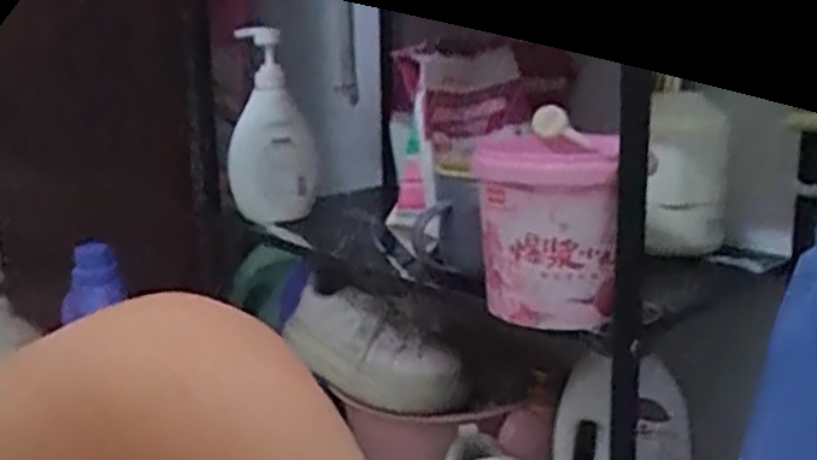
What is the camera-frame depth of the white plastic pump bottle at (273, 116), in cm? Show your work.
Edges: (273, 27), (273, 224)
Physical size parallel to the image plane ≈ 22.4 cm
Apparent size = 224 - 27 = 197 px
Focal length ≈ 850 px
Depth = focal length · physical size / apparent size = 850 · 22.4 / 197 = 96.6 cm
